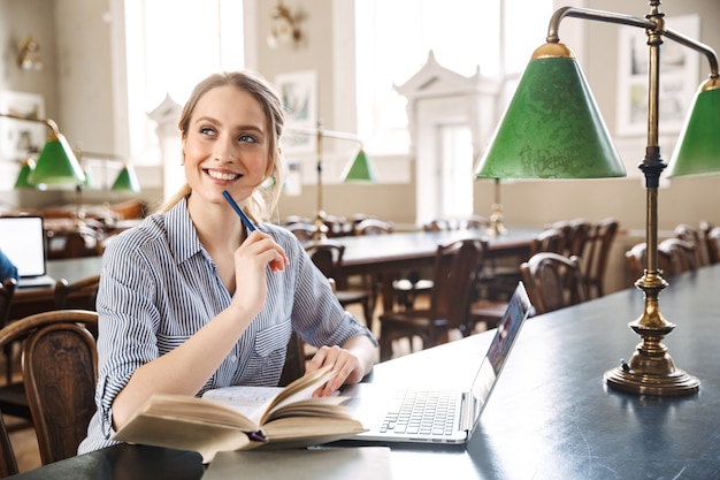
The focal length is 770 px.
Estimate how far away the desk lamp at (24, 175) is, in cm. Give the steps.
Opposite edges: (27, 158), (26, 188)
Real size ≈ 30.3 cm
Size in pixels = √((27 − 26)² + (188 − 158)²) = 30 px
Distance = focal length × real size / size in pixels = 770 × 30.3 / 30 = 777.7 cm
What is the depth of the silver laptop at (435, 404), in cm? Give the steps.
Opposite edges: (353, 416), (531, 305)
Real size ≈ 36.0 cm
Size in pixels = √((531 − 353)² + (416 − 305)²) = 210 px
Distance = focal length × real size / size in pixels = 770 × 36.0 / 210 = 132.0 cm
